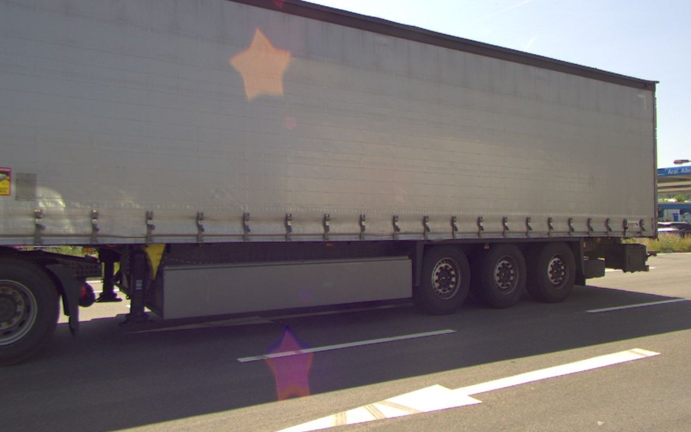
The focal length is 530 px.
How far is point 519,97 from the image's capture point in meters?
8.84

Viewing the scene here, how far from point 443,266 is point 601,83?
503cm

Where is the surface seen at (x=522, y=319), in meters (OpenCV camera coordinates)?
(2.43, 1.37, 7.62)

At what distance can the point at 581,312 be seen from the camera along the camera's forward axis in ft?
26.8

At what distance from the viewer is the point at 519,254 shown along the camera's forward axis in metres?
9.10

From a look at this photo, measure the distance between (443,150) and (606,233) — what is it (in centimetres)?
439

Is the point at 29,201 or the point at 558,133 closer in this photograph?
the point at 29,201

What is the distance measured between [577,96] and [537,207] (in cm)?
221

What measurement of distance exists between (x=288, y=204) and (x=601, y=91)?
6899mm

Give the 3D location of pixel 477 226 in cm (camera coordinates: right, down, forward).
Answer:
(199, 16, 830)

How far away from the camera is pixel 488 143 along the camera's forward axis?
8.42 m

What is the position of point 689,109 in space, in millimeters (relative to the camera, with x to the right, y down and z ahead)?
(17483, -5265, 28751)

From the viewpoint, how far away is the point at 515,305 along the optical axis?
856 cm

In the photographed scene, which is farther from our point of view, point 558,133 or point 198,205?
point 558,133

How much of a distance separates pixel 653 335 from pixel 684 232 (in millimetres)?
23091

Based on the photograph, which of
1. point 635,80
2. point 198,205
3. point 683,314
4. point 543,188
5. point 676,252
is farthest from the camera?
point 676,252

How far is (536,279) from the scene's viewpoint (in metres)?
9.63

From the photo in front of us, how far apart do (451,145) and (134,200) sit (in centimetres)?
466

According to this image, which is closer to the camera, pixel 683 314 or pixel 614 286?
pixel 683 314

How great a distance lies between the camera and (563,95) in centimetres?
950

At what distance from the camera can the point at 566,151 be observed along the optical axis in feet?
31.5

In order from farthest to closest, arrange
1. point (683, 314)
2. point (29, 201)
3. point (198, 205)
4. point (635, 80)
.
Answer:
point (635, 80), point (683, 314), point (198, 205), point (29, 201)

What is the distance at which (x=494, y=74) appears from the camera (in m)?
8.52
